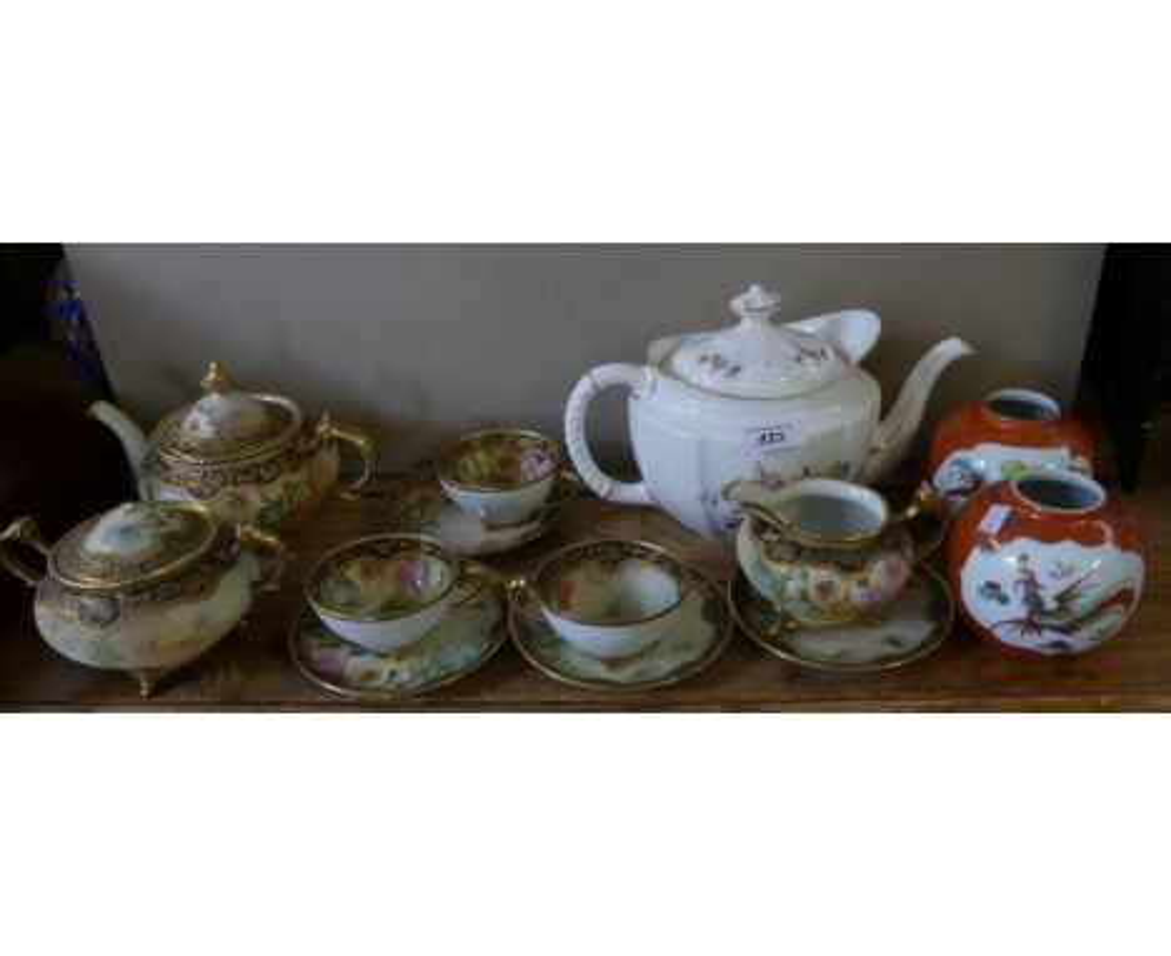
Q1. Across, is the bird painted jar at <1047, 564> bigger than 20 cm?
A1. no

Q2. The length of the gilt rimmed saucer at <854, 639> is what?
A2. ~13.0 cm

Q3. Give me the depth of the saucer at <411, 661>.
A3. ~96.1 cm

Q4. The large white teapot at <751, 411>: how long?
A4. ~25.9 cm

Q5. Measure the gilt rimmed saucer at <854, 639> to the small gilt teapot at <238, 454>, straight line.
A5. ~41.2 cm

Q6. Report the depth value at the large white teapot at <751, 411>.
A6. ~98.6 cm

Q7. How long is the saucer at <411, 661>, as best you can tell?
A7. ~13.0 cm

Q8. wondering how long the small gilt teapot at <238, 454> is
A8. ~18.9 cm

